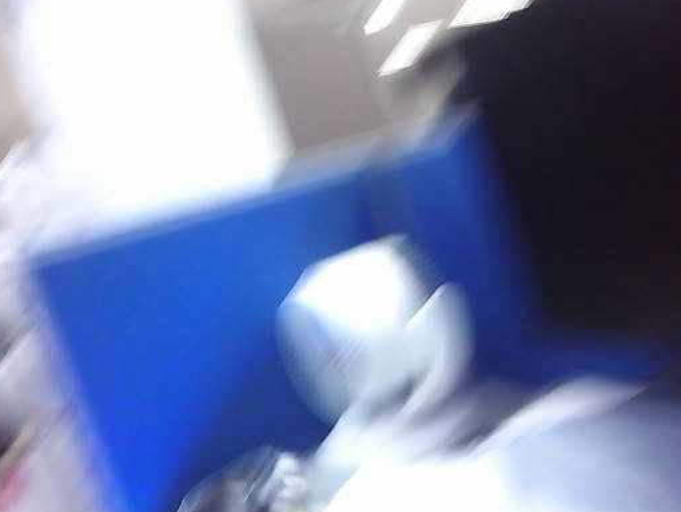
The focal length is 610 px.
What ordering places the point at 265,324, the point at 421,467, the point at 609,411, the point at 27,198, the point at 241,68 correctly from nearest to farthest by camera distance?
the point at 609,411
the point at 421,467
the point at 265,324
the point at 27,198
the point at 241,68

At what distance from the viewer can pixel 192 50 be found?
3359 millimetres

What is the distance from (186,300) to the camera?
895mm

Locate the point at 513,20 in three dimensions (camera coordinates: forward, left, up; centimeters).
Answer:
(57.9, -16.3, 22.2)

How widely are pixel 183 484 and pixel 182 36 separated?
2.970 meters

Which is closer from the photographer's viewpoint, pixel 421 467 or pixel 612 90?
pixel 612 90

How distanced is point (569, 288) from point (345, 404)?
0.362 meters

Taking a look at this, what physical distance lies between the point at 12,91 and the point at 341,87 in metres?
1.779

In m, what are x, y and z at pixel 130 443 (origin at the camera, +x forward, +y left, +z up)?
(0.864, 0.300, -0.266)

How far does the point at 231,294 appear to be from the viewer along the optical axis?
3.033 feet

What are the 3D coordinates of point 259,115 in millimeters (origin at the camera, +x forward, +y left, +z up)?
(3505, 471, 818)

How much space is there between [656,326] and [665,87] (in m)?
0.216

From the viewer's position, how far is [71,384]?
829mm

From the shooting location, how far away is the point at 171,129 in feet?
10.862

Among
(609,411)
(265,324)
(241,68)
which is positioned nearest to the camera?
(609,411)

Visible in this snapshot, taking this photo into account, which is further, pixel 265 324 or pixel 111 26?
pixel 111 26

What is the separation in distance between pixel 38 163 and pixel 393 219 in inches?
103.32

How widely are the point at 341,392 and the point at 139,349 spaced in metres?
0.295

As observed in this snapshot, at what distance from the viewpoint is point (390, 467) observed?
2.608ft

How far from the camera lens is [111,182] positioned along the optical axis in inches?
125.38

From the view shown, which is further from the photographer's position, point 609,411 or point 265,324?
point 265,324

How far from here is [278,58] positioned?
346.8 cm

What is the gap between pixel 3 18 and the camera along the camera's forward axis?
2.986m
